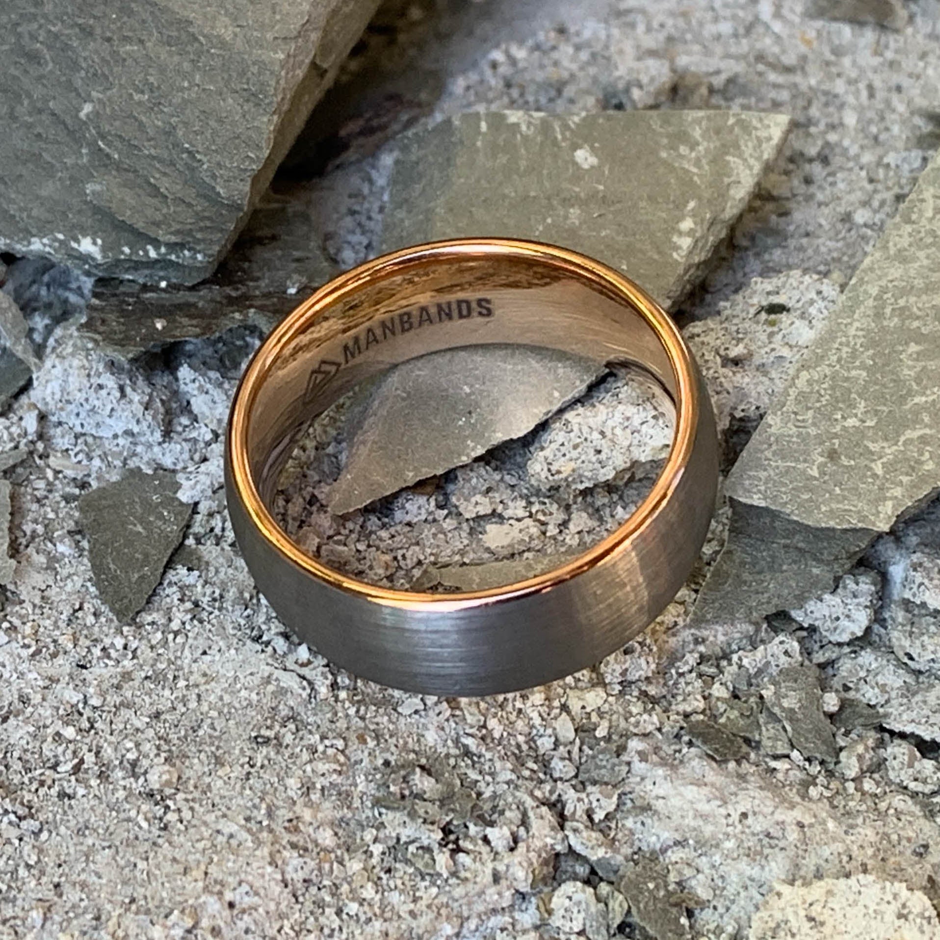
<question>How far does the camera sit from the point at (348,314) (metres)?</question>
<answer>0.103m</answer>
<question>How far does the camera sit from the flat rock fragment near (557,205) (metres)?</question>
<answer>0.107m</answer>
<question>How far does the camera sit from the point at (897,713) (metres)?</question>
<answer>0.092m</answer>
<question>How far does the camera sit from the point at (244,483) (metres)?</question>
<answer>0.094m</answer>
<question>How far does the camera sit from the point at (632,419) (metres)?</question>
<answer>0.101m</answer>
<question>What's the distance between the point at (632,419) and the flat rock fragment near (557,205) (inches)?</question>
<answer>0.5in</answer>
